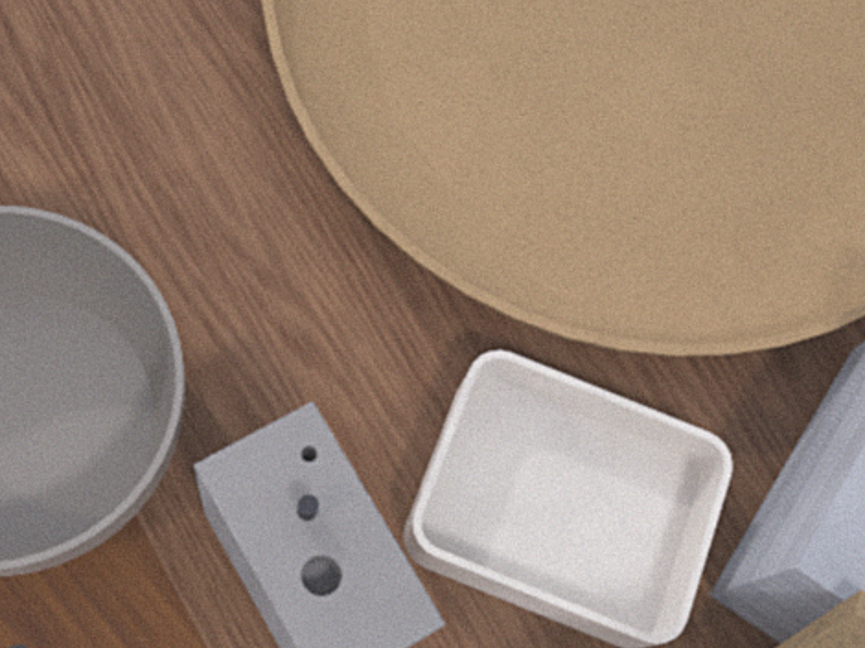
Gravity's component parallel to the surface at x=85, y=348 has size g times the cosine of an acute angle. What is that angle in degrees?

90

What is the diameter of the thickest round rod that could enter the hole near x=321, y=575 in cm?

1.0

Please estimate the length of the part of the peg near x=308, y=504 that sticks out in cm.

0.8

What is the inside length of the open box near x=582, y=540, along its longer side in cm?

7.9

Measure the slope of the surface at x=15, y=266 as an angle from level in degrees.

69

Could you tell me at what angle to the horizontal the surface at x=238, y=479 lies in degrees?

0

